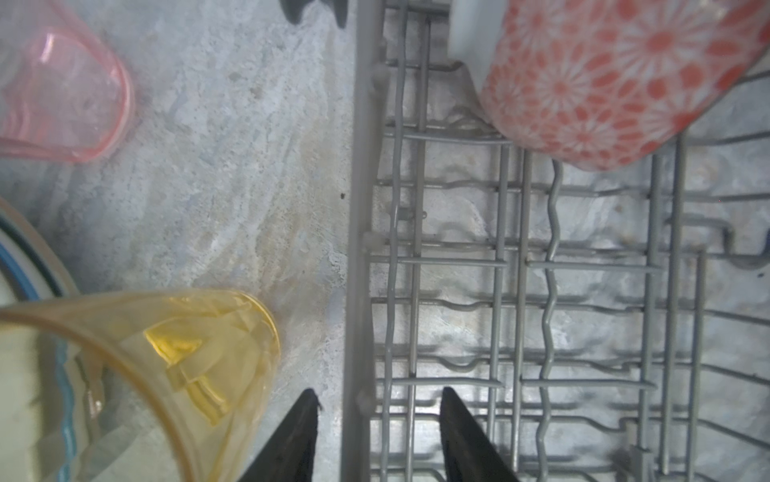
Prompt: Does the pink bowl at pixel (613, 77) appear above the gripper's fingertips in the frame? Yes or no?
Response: Yes.

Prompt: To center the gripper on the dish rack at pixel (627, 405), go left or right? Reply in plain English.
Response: To grasp the dish rack at pixel (627, 405), the jaws have to slide right.

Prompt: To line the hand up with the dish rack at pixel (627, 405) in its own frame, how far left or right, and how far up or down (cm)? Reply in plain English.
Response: To center the dish rack at pixel (627, 405) on the tool axis, the gripper moves 14.1 cm right and 5.4 cm down.

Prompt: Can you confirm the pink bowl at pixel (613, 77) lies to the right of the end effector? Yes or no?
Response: Yes.

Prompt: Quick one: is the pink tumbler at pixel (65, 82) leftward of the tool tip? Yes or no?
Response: Yes.

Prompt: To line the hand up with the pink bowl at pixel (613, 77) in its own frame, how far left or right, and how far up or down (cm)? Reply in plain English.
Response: The alignment correction needed for the pink bowl at pixel (613, 77) in the end effector's frame is 6.2 cm right and 9.3 cm up.

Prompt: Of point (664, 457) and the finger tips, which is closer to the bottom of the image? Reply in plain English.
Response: Point (664, 457) is nearer the bottom of the image than the finger tips.

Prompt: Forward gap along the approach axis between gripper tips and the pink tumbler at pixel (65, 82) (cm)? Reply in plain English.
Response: Depth-wise, along the approach, the pink tumbler at pixel (65, 82) lies in front of the fingers by 10.2 cm.

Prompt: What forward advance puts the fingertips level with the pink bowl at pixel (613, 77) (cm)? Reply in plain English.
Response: Moving straight along its axis, the tool tip reaches the level of the pink bowl at pixel (613, 77) after 1.9 cm.

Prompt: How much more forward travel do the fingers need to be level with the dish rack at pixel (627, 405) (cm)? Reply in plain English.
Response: Counting only the direction the gripper points, the dish rack at pixel (627, 405) is ahead of the jaw tips by 3.5 cm.

